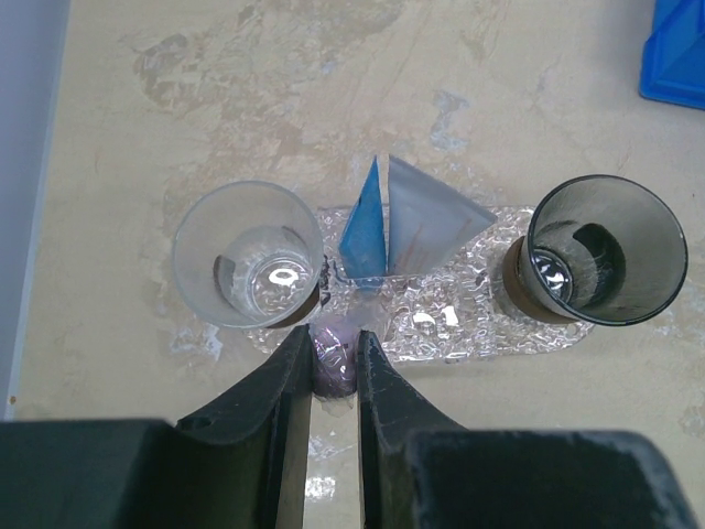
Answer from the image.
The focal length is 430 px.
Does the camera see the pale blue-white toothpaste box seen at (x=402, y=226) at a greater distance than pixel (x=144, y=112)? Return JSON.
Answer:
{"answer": false}
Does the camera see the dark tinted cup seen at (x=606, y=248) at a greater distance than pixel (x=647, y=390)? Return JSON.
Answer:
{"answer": false}
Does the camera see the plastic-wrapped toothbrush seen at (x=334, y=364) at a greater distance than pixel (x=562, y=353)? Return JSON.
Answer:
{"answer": false}
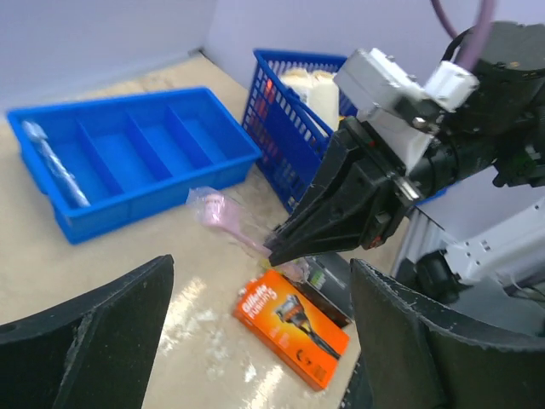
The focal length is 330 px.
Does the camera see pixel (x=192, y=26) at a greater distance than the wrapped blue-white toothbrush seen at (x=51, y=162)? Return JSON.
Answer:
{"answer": true}
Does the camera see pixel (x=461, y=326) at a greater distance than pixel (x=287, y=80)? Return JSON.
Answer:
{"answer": false}
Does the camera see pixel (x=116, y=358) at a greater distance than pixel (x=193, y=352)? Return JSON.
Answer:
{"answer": false}
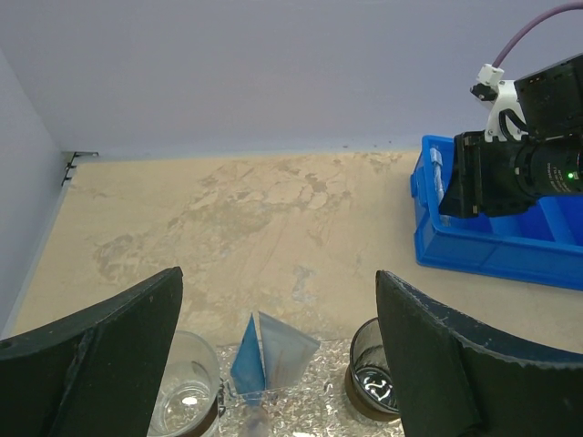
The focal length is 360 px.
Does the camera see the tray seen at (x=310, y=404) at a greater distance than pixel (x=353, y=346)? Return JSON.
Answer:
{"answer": true}
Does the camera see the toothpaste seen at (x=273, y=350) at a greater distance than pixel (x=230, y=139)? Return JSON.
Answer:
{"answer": false}
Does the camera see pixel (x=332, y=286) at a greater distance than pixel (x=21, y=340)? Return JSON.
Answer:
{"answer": true}
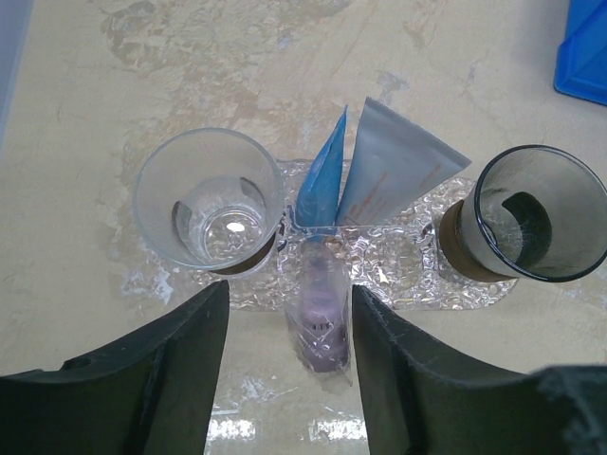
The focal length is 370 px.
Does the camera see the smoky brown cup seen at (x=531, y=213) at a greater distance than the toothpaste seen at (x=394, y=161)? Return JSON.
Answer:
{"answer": true}
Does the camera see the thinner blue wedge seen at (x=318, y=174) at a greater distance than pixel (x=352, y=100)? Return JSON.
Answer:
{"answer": false}
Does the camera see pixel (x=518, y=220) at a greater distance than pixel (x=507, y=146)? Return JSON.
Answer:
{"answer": false}
